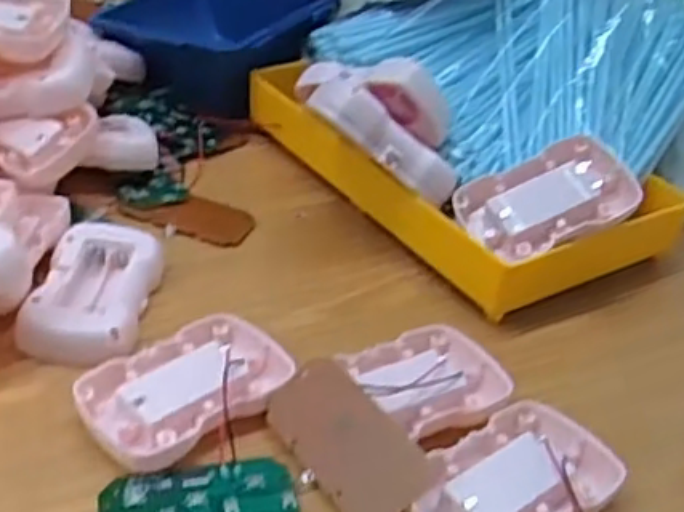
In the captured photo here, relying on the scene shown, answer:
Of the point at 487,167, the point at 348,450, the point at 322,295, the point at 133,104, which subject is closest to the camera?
the point at 348,450

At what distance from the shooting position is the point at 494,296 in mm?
457

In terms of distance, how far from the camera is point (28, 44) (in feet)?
1.565

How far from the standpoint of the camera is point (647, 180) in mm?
518

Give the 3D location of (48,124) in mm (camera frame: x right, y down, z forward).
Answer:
(-157, -71, 485)

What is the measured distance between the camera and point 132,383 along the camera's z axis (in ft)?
1.255

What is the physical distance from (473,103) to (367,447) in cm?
25.4

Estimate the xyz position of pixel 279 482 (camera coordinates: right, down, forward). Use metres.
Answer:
(-0.024, 0.089, 0.358)

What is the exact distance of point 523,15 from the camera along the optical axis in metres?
0.568

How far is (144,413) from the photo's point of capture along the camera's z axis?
0.369 meters

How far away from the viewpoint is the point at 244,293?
0.467m

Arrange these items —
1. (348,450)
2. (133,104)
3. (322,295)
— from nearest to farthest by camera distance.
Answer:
(348,450) < (322,295) < (133,104)

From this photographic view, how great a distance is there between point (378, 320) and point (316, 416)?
89mm

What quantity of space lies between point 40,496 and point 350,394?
0.127m

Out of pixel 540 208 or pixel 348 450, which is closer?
pixel 348 450

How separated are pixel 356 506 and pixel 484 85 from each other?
0.947 feet

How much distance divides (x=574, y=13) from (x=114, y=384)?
0.355 meters

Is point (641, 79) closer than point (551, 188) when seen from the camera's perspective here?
No

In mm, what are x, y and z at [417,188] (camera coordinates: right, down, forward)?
(39, -35, 477)

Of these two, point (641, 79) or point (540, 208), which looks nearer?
point (540, 208)

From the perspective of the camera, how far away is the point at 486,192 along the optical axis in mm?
484

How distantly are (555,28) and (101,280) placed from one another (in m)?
0.307

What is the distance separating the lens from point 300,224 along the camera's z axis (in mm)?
521
